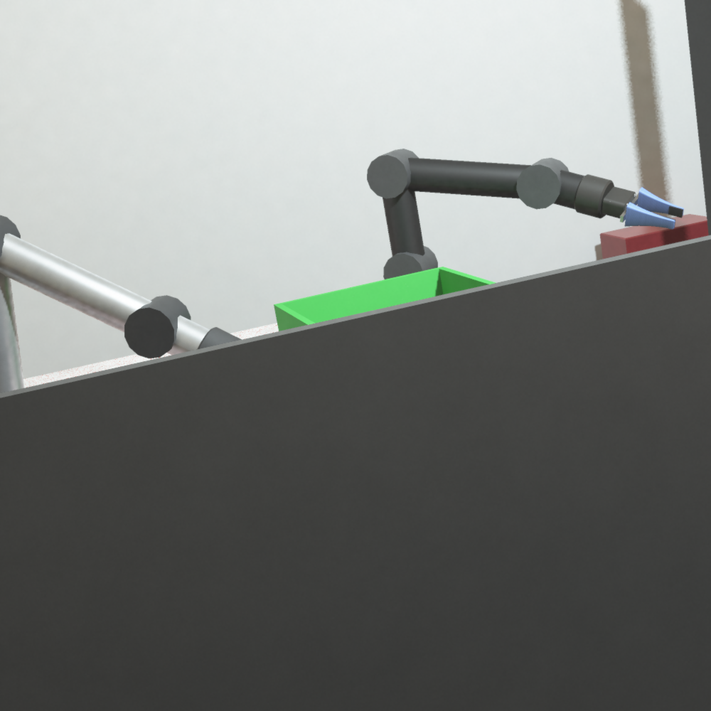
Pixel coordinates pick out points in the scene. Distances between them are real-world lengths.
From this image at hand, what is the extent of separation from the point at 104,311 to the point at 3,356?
0.516 ft

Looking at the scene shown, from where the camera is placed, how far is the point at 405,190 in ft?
7.31

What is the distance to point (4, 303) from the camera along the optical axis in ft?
5.55

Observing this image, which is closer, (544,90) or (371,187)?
(371,187)

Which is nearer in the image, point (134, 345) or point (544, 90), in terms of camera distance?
point (134, 345)

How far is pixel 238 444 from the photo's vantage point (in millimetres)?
1217

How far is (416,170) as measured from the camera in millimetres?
2210

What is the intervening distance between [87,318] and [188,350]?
2784 mm

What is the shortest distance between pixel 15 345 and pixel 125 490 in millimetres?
590

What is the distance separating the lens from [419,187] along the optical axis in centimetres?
222.1

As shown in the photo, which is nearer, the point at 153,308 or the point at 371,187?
the point at 153,308

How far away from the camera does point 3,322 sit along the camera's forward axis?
66.66 inches

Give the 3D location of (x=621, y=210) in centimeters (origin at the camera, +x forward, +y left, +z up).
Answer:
(210.3, -44.4, 24.3)

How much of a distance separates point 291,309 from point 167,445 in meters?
0.81

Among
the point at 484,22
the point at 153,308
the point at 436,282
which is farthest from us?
the point at 484,22

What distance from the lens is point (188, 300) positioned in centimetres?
435.1

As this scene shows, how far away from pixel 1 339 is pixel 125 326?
0.578 feet

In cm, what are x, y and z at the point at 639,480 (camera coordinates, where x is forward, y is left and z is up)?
(134.2, -30.2, -13.4)

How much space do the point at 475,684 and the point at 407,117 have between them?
122.43 inches

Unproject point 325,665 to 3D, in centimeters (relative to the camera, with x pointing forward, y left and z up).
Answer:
(128.5, 3.0, -31.6)

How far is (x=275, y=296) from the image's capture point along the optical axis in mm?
4355

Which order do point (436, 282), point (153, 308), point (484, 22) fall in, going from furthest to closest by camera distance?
point (484, 22) → point (436, 282) → point (153, 308)

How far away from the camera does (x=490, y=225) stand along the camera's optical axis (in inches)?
169.97
